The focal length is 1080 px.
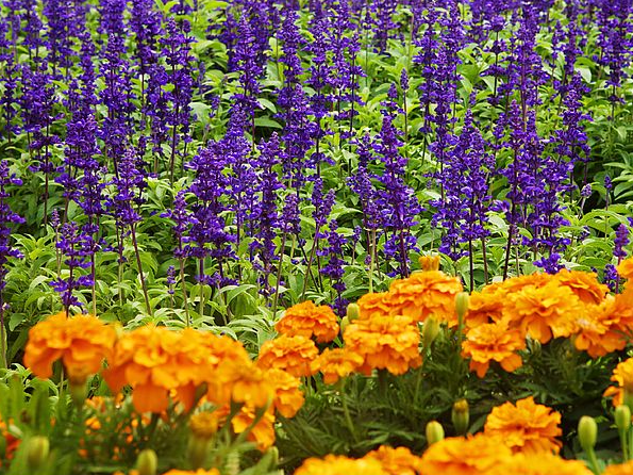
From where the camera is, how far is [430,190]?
6196mm

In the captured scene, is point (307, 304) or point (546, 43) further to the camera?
point (546, 43)

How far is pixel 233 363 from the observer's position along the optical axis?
2.75 metres

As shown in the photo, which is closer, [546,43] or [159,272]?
[159,272]

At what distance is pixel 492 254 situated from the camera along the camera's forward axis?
227 inches

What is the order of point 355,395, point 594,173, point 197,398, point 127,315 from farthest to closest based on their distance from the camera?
point 594,173 > point 127,315 > point 355,395 > point 197,398

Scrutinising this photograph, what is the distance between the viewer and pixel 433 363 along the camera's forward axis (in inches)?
136

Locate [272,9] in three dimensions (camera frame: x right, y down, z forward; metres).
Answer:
(-0.33, -1.72, 8.09)

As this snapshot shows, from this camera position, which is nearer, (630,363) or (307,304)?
(630,363)

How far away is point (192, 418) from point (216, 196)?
2.41 m

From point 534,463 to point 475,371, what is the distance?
1023 millimetres

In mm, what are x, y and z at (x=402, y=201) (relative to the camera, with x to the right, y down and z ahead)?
(394, -163, 4913)

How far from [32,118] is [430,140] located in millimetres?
2537

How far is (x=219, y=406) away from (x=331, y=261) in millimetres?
2130

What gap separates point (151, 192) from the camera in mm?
6219

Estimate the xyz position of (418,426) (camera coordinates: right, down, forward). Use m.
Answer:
(0.32, 0.58, 3.35)

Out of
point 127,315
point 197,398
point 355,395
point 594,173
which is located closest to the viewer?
point 197,398

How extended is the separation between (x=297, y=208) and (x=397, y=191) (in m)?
0.59

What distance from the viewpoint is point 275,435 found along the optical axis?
10.6 ft

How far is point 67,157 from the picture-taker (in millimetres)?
5684

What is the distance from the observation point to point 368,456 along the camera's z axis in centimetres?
268

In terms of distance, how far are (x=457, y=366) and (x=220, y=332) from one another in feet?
5.96

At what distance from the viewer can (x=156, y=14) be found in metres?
6.88
